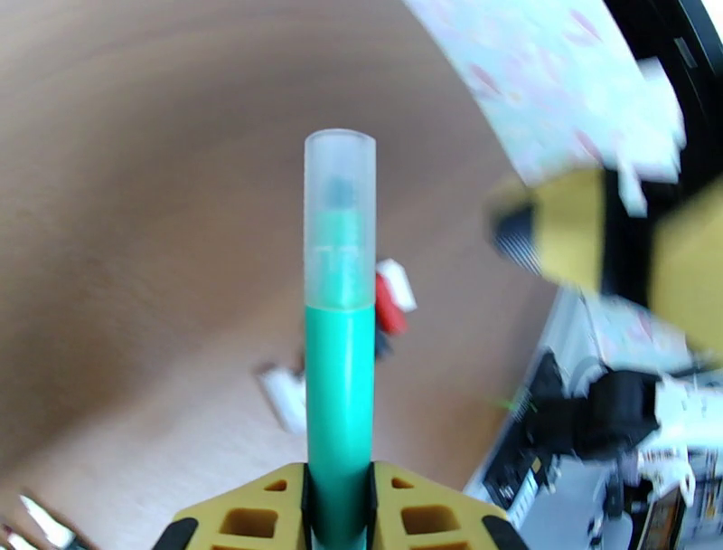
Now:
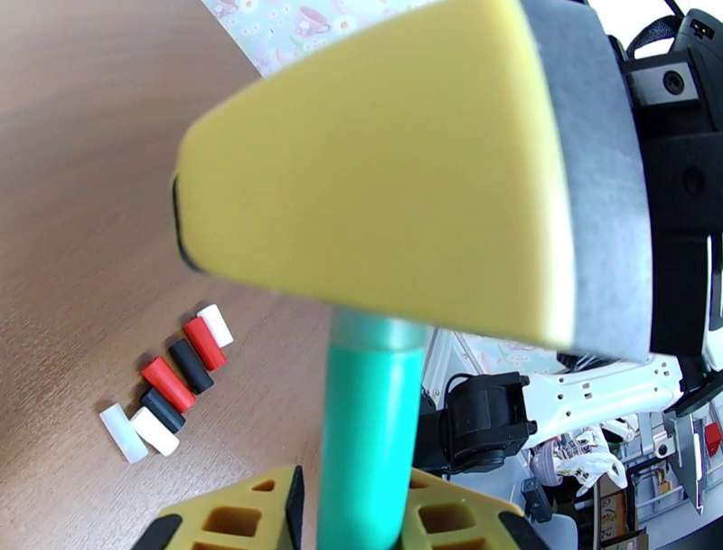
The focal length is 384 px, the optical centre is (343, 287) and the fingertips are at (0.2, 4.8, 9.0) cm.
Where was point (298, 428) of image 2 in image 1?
[451, 397]
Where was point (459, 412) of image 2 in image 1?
[603, 400]
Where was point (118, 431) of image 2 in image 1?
[281, 394]
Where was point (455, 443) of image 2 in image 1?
[588, 426]
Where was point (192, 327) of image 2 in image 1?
[373, 285]
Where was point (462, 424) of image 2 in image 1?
[600, 410]
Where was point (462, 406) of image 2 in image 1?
[607, 395]
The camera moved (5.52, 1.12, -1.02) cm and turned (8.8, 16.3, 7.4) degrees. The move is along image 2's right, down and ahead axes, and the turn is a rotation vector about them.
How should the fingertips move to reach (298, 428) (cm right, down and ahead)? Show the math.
Match in image 1: (451, 397)
Lens distortion: too large to triangulate
Depth ≈ 30.4 cm
Right of the camera ≈ -3.7 cm
Down from the camera ≈ 11.8 cm
Offset = (right, down, depth) - fingertips = (-3.7, 11.8, 30.4) - (0.2, 4.8, 9.0) = (-3.9, 7.0, 21.4) cm
Would closing now pinch that exact spot? no
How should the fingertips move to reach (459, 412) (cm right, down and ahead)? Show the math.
Match in image 1: (603, 400)
Lens distortion: too large to triangulate
Depth ≈ 31.6 cm
Right of the camera ≈ 10.4 cm
Down from the camera ≈ 11.1 cm
Offset = (right, down, depth) - fingertips = (10.4, 11.1, 31.6) - (0.2, 4.8, 9.0) = (10.2, 6.3, 22.6) cm
Would closing now pinch that exact spot? no
